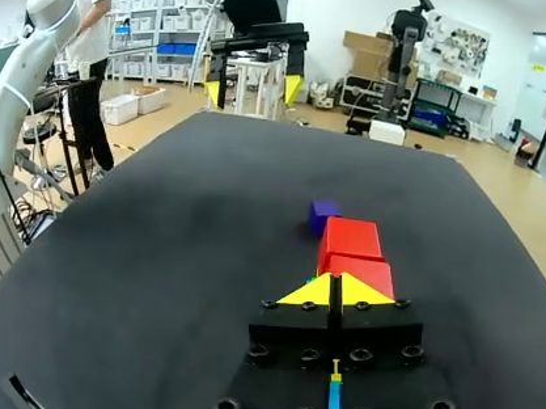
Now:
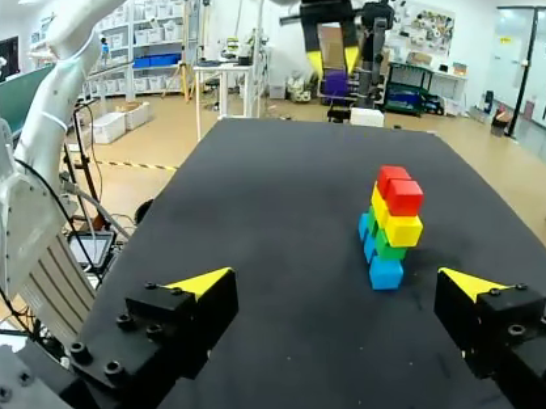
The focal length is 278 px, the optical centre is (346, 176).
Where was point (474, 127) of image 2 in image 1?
[498, 155]
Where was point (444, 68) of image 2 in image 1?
[473, 91]
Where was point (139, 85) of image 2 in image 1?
[161, 71]
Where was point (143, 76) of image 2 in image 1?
[166, 63]
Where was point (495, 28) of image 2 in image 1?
[529, 54]
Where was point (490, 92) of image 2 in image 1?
[518, 120]
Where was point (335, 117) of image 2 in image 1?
[354, 128]
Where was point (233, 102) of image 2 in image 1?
[252, 100]
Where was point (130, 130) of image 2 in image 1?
[142, 114]
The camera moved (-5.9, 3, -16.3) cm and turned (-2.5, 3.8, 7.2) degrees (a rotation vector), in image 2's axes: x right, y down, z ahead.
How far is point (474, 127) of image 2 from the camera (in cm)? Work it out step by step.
Same point in image 1: (498, 155)
Lens distortion: too large to triangulate
Estimated depth ≈ 403.4 cm
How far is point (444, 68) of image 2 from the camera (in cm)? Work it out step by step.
Same point in image 1: (473, 91)
Lens distortion: too large to triangulate
Estimated depth ≈ 426.5 cm
